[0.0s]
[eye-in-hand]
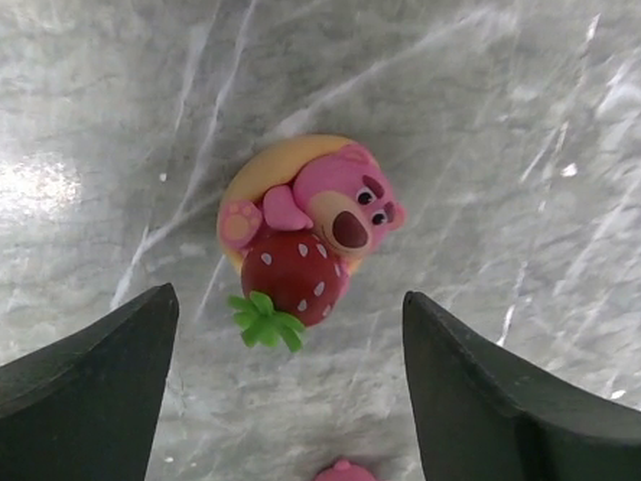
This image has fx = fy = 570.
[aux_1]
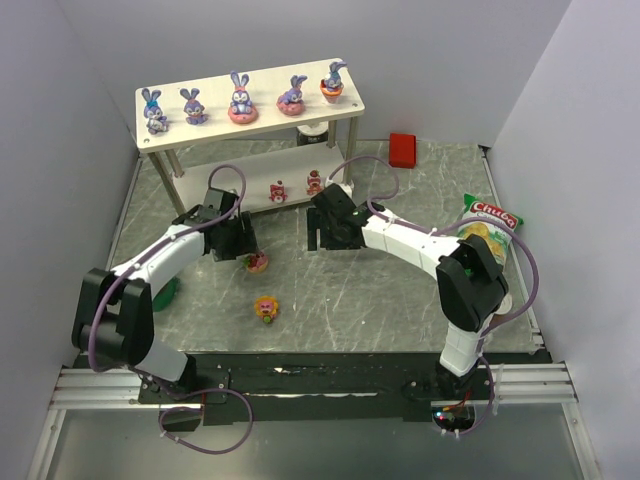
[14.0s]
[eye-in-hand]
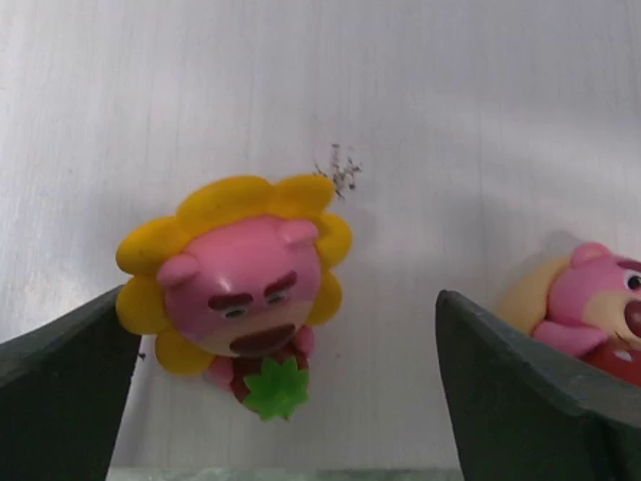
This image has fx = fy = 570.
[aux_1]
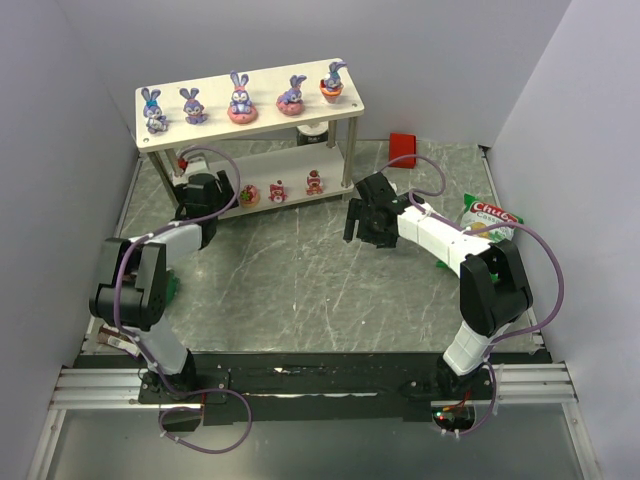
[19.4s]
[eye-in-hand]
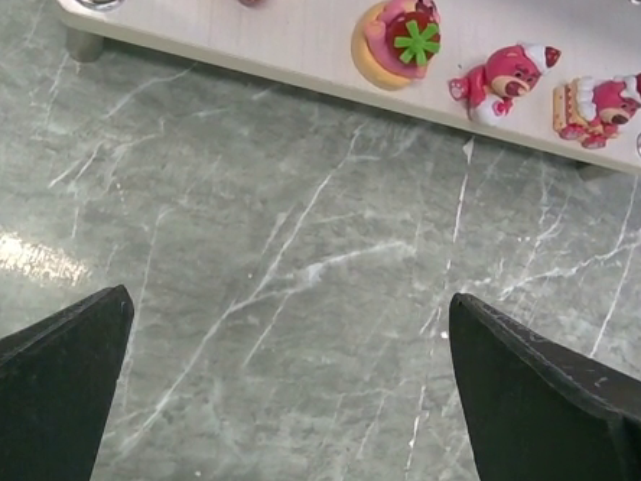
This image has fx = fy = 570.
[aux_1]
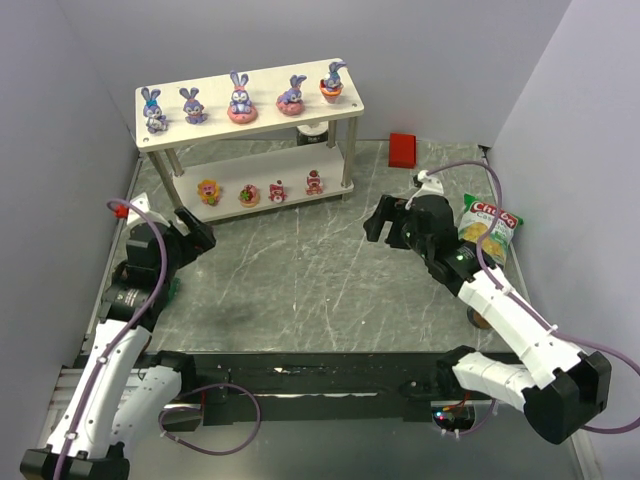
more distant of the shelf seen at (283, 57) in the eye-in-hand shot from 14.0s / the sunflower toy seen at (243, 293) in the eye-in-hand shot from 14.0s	The shelf
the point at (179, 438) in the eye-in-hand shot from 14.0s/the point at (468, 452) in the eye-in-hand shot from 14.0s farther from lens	The point at (179, 438) in the eye-in-hand shot from 14.0s
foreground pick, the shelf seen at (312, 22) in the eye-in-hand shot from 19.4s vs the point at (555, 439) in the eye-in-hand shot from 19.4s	The point at (555, 439) in the eye-in-hand shot from 19.4s
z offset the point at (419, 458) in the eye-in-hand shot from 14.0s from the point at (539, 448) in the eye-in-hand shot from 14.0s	3.4 inches
